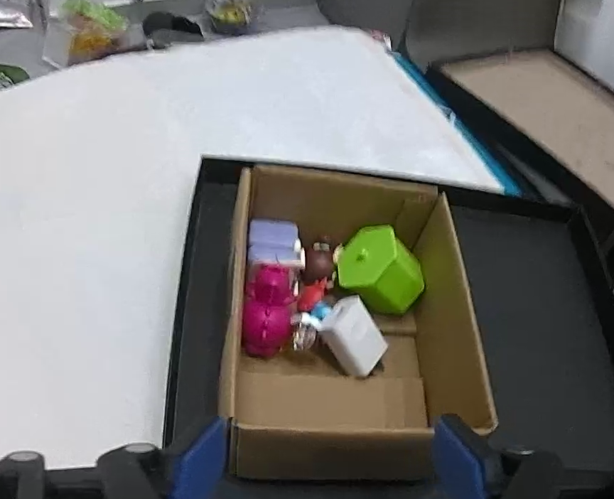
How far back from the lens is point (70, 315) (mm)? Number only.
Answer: 404
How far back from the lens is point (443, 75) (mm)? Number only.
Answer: 732
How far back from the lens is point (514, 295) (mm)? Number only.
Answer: 504
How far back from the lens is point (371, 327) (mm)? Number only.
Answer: 403
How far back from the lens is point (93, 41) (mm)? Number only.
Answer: 1318
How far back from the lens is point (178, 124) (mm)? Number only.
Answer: 569
